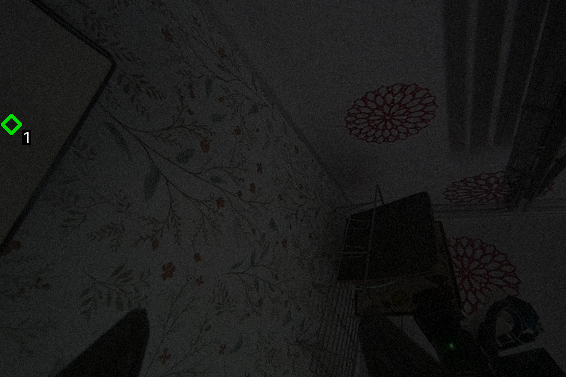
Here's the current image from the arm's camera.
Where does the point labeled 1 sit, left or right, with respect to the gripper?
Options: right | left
left
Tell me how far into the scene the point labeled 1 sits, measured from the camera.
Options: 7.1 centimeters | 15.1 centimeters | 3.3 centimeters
15.1 centimeters
